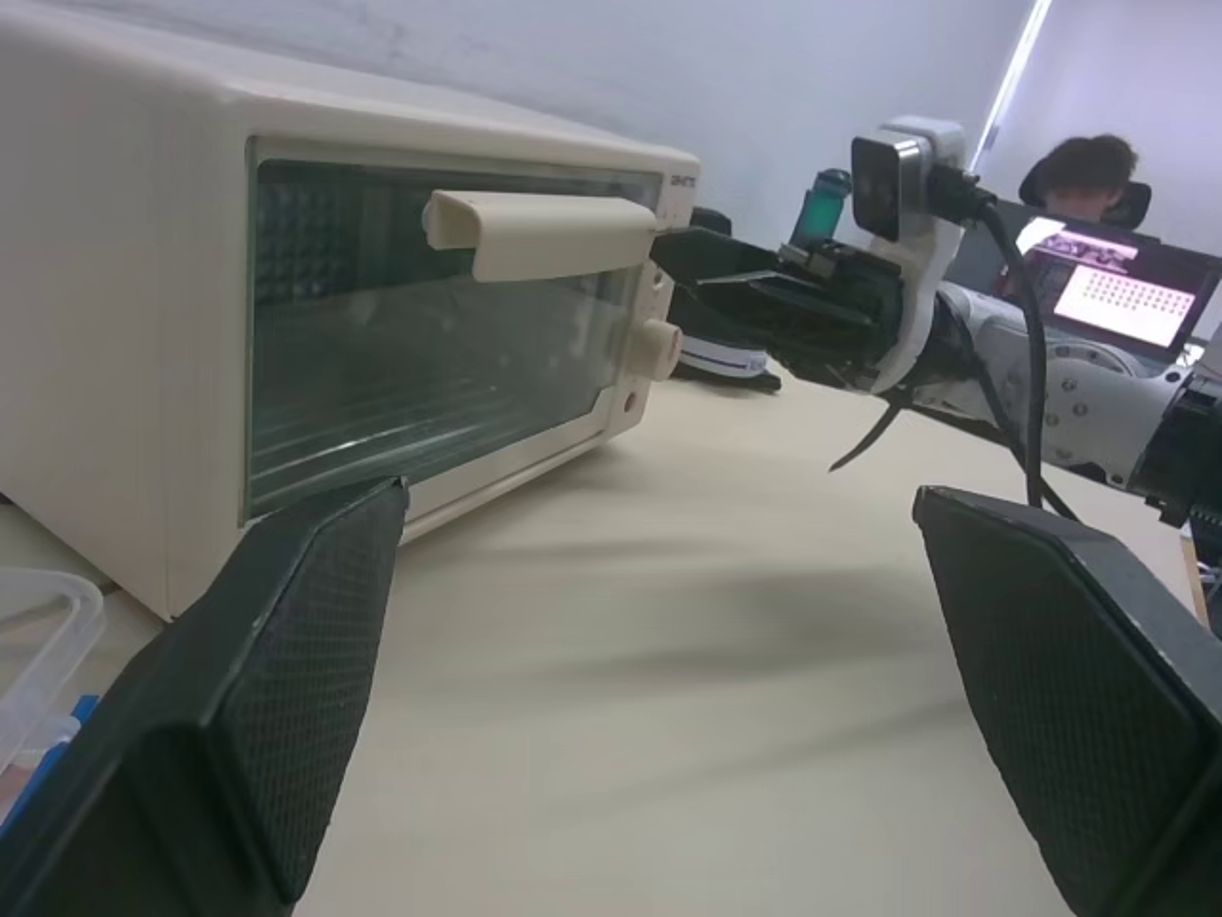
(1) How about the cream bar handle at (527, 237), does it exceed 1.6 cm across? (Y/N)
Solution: Y
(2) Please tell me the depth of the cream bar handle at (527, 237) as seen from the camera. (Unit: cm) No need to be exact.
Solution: About 27 cm
